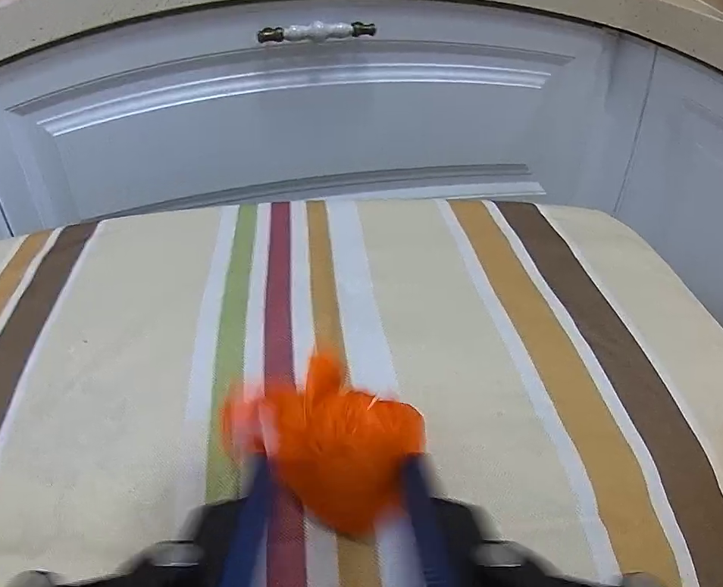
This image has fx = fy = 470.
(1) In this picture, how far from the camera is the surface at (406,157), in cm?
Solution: Estimated at 54.9 centimeters.
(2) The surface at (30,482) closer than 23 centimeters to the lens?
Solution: Yes
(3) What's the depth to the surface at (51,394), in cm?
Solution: Approximately 16.2 centimeters.
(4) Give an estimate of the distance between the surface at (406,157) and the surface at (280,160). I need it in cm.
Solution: I'd say 15.0 centimeters.
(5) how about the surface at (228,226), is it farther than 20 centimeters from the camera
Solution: Yes
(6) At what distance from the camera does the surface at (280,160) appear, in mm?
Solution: Depth: 505 millimeters.
